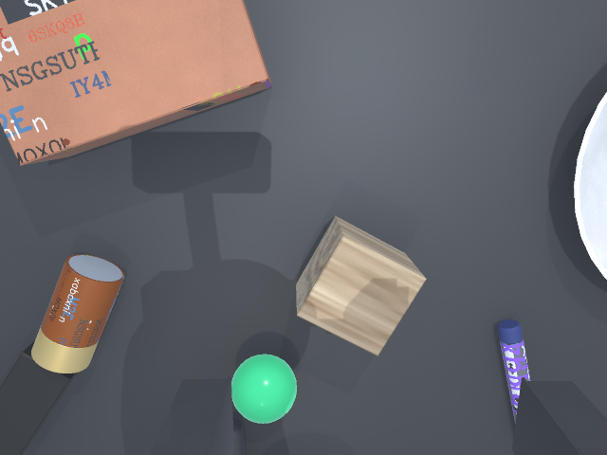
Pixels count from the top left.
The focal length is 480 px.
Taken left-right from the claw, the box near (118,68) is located 10 cm to the left.
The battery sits 20 cm from the gripper's fingertips.
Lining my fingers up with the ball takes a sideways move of 4 cm to the left.
